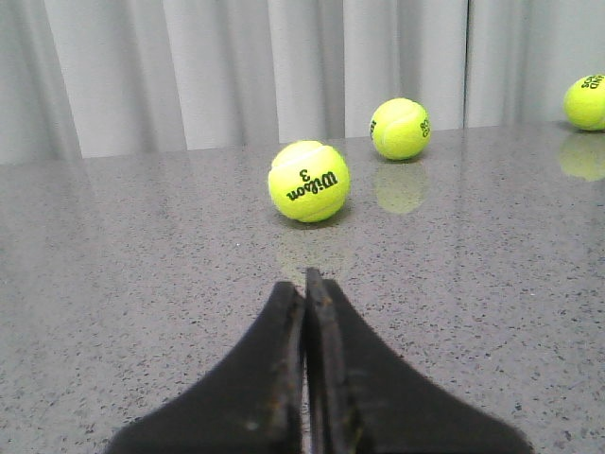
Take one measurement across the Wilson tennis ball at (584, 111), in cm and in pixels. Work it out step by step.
Physical size ≈ 6.1 cm
Endpoints: (584, 78), (584, 130)
Size in the image = 130 − 78 = 52 px
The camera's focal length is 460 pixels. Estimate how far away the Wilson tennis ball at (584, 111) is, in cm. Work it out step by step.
Distance from the camera = focal length × physical size / size in the image = 460 × 6.1 / 52 = 54.0 cm
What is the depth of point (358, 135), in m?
0.666
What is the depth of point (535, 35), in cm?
62.6
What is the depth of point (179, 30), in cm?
62.1
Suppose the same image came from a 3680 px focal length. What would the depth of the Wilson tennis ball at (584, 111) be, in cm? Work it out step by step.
Distance from the camera = focal length × physical size / size in the image = 3680 × 6.1 / 52 = 431.7 cm
